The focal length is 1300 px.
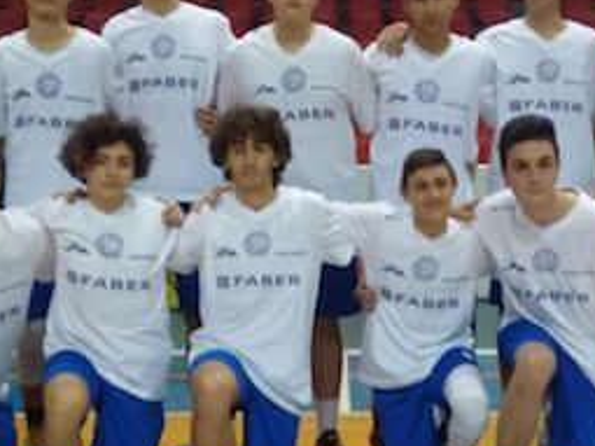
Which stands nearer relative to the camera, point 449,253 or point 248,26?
point 449,253

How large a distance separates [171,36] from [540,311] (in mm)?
1543

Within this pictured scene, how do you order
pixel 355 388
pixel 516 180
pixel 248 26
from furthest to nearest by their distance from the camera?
pixel 248 26 → pixel 355 388 → pixel 516 180

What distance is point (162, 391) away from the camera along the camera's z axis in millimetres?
4072

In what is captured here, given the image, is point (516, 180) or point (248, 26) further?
point (248, 26)

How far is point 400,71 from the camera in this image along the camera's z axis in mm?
4452

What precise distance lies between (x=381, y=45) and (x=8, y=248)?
1446mm

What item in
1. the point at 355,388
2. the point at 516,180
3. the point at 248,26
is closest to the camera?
the point at 516,180

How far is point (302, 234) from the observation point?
13.4ft

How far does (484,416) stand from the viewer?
159 inches

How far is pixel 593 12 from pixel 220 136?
781 centimetres

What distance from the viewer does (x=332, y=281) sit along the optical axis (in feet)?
14.7

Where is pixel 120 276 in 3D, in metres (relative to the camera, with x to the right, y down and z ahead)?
(-0.54, 0.16, 4.02)

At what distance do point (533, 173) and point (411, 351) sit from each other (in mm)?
720

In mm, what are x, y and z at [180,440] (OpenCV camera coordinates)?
(-457, 852, 5133)

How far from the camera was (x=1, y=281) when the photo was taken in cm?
396

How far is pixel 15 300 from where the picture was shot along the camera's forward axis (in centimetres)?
404

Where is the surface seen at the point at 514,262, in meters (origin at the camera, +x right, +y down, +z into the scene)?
(0.70, 0.13, 4.17)

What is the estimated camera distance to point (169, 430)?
208 inches

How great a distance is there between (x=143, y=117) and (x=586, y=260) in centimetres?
156

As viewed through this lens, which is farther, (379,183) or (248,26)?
(248,26)

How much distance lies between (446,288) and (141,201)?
3.34 ft

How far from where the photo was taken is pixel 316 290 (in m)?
4.20
